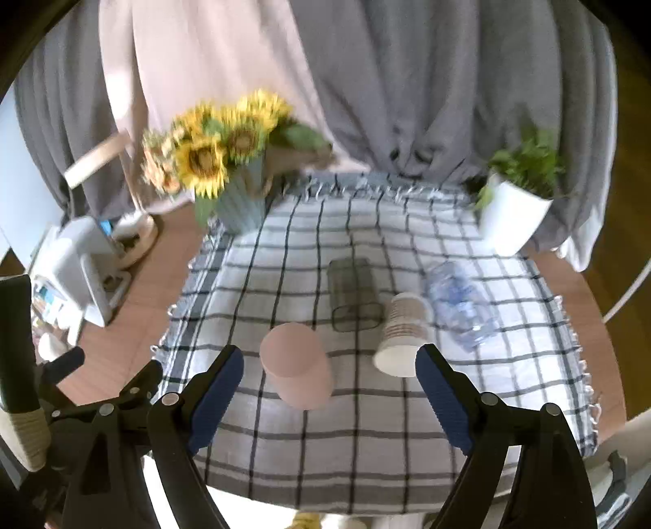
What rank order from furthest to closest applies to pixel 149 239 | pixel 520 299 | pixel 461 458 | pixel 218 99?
1. pixel 149 239
2. pixel 218 99
3. pixel 520 299
4. pixel 461 458

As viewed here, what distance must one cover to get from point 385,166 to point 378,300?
0.337 metres

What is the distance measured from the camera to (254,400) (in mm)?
279

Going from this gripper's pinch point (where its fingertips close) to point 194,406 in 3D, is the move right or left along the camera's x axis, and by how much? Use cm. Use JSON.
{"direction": "left", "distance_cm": 4.9}

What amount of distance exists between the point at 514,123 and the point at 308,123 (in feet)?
1.452

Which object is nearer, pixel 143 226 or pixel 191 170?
pixel 191 170

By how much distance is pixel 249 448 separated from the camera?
0.779 ft

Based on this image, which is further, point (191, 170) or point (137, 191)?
point (137, 191)

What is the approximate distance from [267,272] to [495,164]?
0.434m

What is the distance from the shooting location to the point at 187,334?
13.37 inches

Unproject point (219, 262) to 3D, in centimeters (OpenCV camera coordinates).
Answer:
(-20.4, -3.1, 43.7)

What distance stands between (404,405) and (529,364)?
0.705 ft

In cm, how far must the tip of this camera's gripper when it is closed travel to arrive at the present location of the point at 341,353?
19.9

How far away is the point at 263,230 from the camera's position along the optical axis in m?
0.491

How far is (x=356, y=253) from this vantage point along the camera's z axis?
43.6 cm

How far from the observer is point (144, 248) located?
47.5 centimetres

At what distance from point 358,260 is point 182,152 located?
0.330 meters

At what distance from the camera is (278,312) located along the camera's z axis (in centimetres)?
36.3

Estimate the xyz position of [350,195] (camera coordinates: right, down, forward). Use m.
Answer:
(0.050, -0.188, 0.543)

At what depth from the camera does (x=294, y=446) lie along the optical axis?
0.791 ft

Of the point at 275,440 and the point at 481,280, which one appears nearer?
the point at 275,440

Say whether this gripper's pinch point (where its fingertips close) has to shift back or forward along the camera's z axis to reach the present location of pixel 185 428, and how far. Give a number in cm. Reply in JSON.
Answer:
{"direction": "back", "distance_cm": 6.6}

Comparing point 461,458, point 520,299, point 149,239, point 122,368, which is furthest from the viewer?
point 149,239

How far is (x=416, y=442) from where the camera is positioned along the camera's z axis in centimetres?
23.3

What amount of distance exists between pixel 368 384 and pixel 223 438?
0.639ft

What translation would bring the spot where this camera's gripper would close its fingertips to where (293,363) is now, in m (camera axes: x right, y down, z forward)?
(-0.031, 0.035, 0.075)

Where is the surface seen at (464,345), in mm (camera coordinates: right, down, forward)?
(180, 88, 289)
